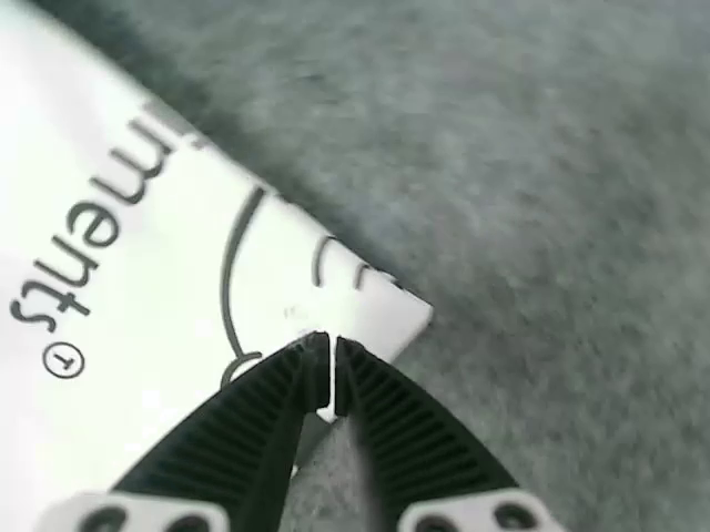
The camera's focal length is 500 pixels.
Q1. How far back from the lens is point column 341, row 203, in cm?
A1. 16.1 centimetres

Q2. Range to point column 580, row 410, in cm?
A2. 18.0 centimetres

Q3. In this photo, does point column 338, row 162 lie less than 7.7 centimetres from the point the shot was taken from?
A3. No

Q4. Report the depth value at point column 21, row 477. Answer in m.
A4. 0.165 metres

